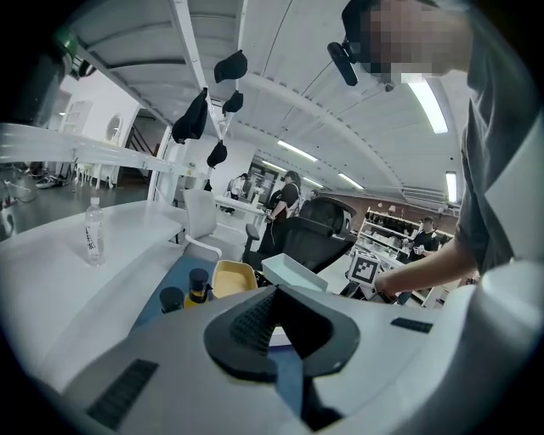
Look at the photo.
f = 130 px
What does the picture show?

A fisheye view from a gripper in a bright workshop, with white tables, office chairs, shelves and several people.

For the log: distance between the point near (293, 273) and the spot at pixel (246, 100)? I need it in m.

3.36

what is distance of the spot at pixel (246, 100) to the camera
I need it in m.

2.18

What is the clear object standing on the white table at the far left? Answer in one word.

Bottle

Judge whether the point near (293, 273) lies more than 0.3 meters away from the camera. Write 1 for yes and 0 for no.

1

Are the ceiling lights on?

Yes, they are on.

